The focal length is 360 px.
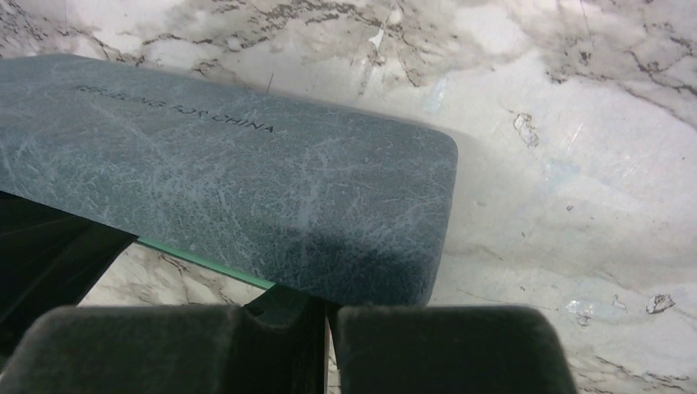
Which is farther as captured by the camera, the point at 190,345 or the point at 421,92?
the point at 421,92

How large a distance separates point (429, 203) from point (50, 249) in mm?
137

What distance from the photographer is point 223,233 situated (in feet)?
0.27

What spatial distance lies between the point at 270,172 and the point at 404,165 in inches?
1.47

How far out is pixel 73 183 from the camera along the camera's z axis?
3.39 inches

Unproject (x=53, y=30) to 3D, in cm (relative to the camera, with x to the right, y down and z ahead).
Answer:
(-14.3, -8.1, 17.0)

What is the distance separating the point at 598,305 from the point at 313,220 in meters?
0.12

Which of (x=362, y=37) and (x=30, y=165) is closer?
(x=30, y=165)

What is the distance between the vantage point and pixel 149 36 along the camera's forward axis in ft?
0.51

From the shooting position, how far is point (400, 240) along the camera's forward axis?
0.08 m

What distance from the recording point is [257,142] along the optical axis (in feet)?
0.33

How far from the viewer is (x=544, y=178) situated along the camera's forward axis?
0.13 meters

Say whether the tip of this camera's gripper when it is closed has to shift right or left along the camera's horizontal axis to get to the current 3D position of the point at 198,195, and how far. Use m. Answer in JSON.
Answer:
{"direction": "left", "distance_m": 0.027}

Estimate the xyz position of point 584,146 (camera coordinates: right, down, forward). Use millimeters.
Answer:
(79, -18, 119)

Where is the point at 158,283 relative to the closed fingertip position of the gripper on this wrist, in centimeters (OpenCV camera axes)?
(-10.1, 2.9, 4.9)

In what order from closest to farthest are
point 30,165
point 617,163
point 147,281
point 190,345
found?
point 190,345 → point 30,165 → point 617,163 → point 147,281

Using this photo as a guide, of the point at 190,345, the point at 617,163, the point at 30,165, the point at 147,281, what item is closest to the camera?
the point at 190,345

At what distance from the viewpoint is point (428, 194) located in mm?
90

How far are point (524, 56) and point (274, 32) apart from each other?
0.09 meters

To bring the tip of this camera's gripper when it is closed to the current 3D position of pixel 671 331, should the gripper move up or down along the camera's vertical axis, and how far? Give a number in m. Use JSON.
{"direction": "down", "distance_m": 0.029}

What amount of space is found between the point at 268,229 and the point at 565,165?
0.10 meters

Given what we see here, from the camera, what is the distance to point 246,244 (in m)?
0.08

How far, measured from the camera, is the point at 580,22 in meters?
0.11

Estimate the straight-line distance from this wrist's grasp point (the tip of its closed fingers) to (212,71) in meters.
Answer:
0.09

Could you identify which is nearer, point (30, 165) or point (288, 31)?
point (30, 165)

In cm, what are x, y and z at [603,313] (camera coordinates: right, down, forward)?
(9.5, 4.3, 13.3)

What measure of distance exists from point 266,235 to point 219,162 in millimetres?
25
